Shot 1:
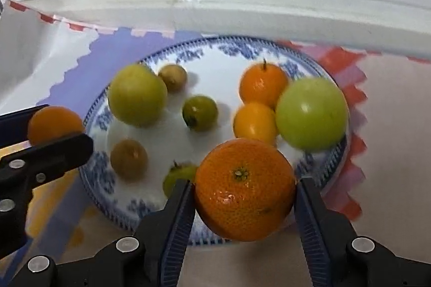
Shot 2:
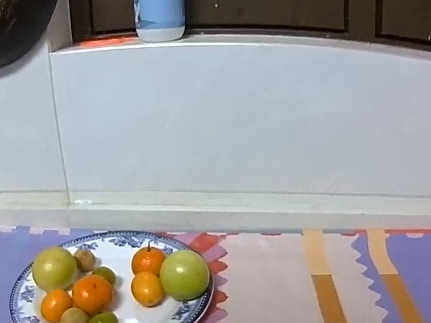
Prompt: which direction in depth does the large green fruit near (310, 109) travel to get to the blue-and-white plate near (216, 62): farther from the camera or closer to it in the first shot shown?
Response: Farther

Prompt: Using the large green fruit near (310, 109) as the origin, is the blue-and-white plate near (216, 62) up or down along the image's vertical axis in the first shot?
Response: Up

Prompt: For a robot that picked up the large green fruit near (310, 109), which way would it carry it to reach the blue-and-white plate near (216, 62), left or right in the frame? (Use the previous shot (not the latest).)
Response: Left

